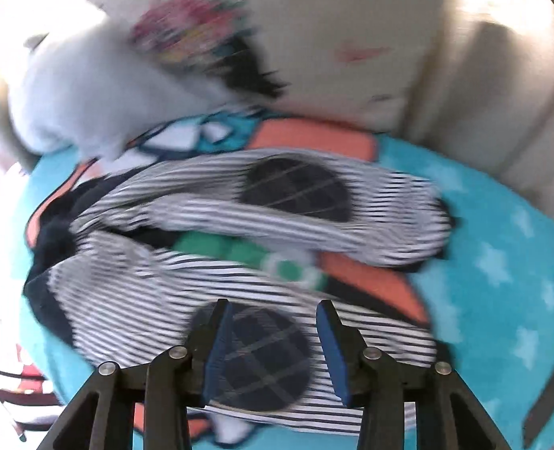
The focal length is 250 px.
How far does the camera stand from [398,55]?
0.490 feet

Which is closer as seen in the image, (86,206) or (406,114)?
(86,206)

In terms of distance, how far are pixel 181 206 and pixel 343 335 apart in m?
0.155

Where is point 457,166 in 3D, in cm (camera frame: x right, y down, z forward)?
(19.5, -6.7, 20.9)

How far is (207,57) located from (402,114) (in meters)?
0.209

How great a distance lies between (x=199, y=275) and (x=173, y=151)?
14.4 cm

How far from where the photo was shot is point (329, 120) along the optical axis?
23.6 cm

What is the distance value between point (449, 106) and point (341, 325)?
10.84 inches

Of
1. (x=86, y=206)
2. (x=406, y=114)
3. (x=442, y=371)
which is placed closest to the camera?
(x=442, y=371)

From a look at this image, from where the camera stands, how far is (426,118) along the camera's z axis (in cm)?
22.9

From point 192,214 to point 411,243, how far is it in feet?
0.577

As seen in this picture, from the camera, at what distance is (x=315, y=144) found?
22.4cm

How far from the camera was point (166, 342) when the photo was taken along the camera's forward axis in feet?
0.480

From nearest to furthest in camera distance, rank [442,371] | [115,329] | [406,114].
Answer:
[442,371], [115,329], [406,114]

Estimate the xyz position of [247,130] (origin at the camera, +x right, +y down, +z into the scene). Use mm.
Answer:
(-30, -97, 238)

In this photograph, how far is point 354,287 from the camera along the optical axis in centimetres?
17.0

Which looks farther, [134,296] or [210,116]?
[210,116]

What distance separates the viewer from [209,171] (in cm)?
20.3

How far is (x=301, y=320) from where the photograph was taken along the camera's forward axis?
15.5 cm

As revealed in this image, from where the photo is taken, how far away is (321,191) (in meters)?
0.202

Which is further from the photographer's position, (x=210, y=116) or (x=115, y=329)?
(x=210, y=116)

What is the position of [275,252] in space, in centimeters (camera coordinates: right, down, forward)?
(-0.1, 2.1, 18.4)

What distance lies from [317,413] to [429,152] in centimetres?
25.9
